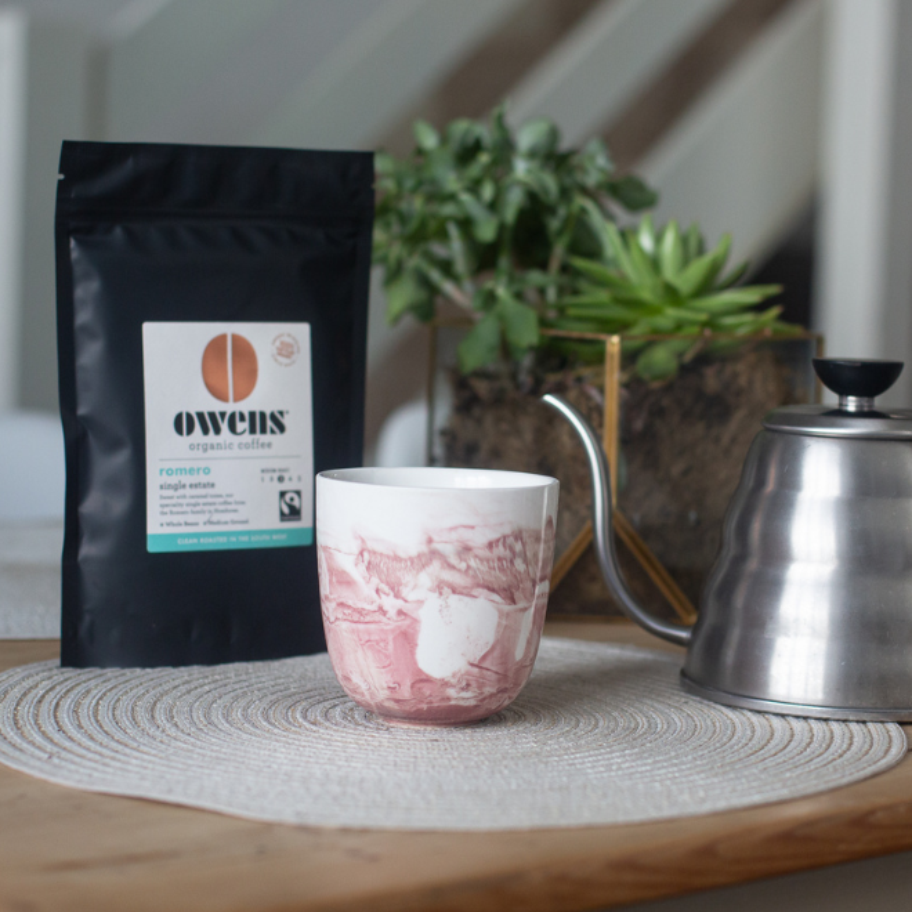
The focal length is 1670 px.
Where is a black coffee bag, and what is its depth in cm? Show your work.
Position in the image: (206, 391)
Edge pixels: (181, 661), (227, 151)
Apparent span = sqrt((227 - 181)^2 + (661 - 151)^2) = 512 px
Actual span: about 22.7 cm
Depth = focal length * actual span / apparent span = 1670 * 22.7 / 512 = 74.0 cm
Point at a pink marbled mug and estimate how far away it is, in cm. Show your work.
Position in the image: (433, 587)
Edge pixels: (433, 723), (435, 469)
Apparent span = sqrt((435 - 433)^2 + (723 - 469)^2) = 254 px
Actual span: about 9.9 cm
Depth = focal length * actual span / apparent span = 1670 * 9.9 / 254 = 65.1 cm
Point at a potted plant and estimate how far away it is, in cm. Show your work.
Position in the image: (561, 319)
Edge pixels: (416, 125), (723, 506)
Apparent span = sqrt((723 - 416)^2 + (506 - 125)^2) = 489 px
Actual span: about 25.4 cm
Depth = focal length * actual span / apparent span = 1670 * 25.4 / 489 = 86.7 cm
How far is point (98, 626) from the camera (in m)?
0.729
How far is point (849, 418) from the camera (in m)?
0.686
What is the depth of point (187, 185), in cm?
74.1
